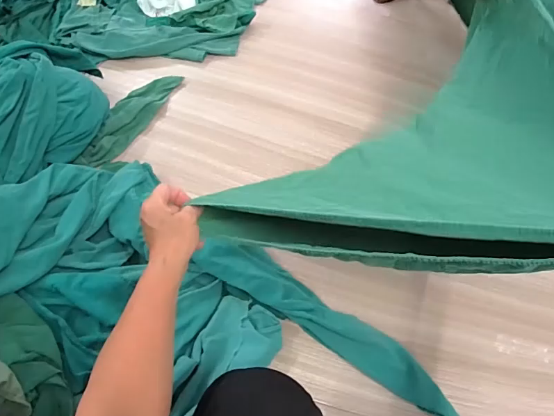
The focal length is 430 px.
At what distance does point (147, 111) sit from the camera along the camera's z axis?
1085 mm

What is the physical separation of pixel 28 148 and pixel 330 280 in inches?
28.31

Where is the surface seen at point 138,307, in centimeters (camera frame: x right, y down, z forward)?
(-13.3, 9.1, 38.0)

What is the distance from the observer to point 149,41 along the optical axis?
4.061ft

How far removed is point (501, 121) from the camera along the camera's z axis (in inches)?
24.56

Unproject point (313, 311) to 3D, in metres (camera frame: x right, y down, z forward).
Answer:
(0.063, 0.191, 0.773)

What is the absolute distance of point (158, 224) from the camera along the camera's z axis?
1.474ft

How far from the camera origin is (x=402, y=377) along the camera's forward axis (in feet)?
2.342

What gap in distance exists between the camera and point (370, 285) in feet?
2.709

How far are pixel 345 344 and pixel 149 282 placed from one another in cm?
46.4

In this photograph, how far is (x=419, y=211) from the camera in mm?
457

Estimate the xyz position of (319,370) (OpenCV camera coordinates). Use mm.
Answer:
(69, 300, 751)

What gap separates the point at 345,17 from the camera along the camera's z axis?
4.733 feet

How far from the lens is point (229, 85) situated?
46.21 inches
